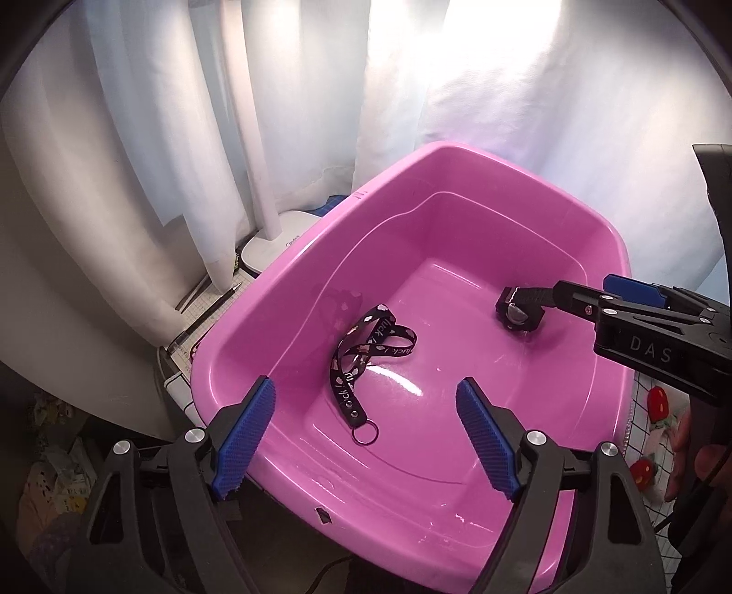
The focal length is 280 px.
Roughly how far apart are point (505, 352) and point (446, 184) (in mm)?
226

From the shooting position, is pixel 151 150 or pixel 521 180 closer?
pixel 151 150

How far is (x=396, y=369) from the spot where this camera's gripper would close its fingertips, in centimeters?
19.7

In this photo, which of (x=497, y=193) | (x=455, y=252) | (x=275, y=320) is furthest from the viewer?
(x=455, y=252)

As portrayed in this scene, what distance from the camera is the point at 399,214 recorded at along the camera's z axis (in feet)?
0.879

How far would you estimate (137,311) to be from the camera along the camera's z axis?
0.251 m

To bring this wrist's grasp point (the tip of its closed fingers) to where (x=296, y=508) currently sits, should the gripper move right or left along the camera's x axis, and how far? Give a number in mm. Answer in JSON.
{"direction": "left", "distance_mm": 31}

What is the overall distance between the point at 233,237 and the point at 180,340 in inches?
6.44

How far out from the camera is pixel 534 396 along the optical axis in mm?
253

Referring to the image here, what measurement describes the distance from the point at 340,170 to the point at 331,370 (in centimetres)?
33.8

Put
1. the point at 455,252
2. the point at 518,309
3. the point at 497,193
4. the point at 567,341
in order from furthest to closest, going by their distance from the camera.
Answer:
the point at 455,252 > the point at 518,309 > the point at 497,193 > the point at 567,341

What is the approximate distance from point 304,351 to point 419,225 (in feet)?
0.665

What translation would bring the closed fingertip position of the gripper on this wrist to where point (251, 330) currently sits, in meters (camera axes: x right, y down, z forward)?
(-0.069, -0.020, 0.030)

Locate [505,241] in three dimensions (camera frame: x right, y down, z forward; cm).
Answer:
(17.6, -8.1, 31.5)

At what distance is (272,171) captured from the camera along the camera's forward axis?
1.105ft

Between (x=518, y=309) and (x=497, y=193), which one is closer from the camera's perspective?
(x=497, y=193)

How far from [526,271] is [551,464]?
1.048ft

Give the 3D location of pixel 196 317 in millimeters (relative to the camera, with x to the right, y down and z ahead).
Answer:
(-245, 17, 353)

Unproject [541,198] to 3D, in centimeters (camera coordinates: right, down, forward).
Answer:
(19.5, -11.9, 24.9)

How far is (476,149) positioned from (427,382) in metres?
0.277

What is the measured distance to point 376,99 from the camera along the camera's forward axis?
0.273 meters

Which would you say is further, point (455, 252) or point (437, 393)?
point (455, 252)

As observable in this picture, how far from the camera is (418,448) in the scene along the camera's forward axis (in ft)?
0.893

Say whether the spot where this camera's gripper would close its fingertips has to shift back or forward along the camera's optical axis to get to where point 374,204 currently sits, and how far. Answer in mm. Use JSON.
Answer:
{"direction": "forward", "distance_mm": 90}

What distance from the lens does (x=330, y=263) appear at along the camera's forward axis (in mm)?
210

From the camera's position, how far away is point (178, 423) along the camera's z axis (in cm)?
47.6

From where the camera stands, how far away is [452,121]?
246mm
